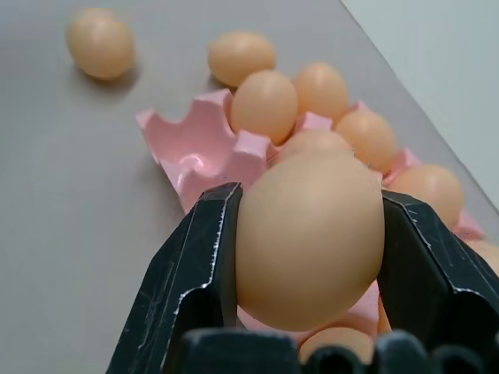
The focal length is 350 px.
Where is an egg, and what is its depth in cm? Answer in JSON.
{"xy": [310, 234], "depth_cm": 7.7}
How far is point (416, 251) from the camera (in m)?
0.07
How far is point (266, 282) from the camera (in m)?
0.08
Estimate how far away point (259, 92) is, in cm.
19.6
